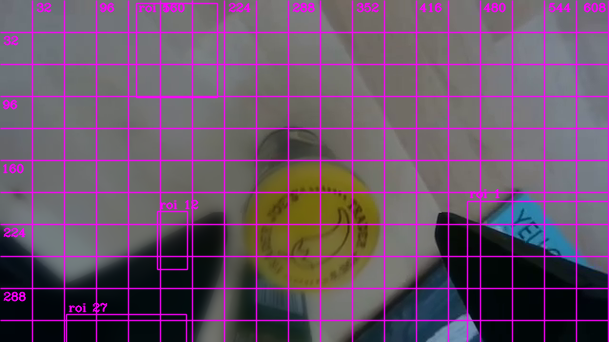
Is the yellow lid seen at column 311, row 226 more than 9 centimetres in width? Nope.
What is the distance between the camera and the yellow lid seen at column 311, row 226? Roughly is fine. 10 centimetres.
